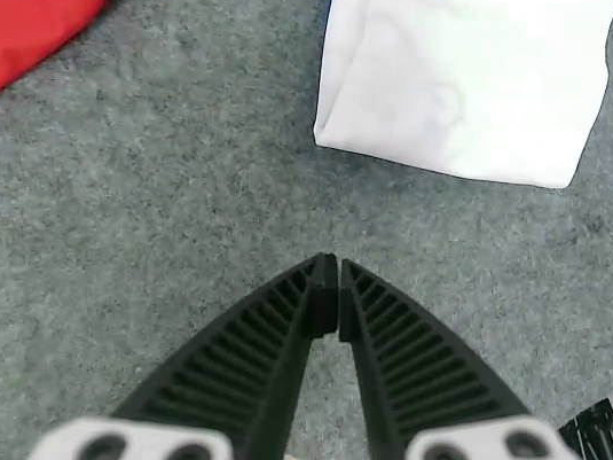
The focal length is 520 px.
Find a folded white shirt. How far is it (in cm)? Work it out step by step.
Location: (477, 38)
Edge pixels: (327, 19), (605, 53)
Apparent size = √((605 - 327)² + (53 - 19)²) = 280 px
Real size ≈ 15.1 cm
Depth = focal length · real size / apparent size = 520 · 15.1 / 280 = 28.0 cm
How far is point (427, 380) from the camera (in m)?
0.091
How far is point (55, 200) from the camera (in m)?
0.267
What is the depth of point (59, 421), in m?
0.257
